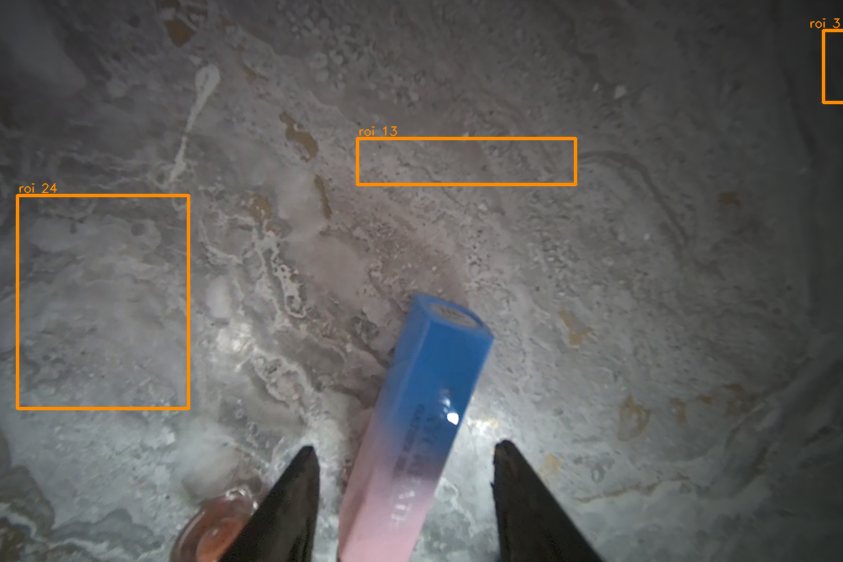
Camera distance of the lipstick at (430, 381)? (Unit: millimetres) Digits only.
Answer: 85
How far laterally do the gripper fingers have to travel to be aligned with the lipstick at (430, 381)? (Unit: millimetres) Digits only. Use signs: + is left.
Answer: -6
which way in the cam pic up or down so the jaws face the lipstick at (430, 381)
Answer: up
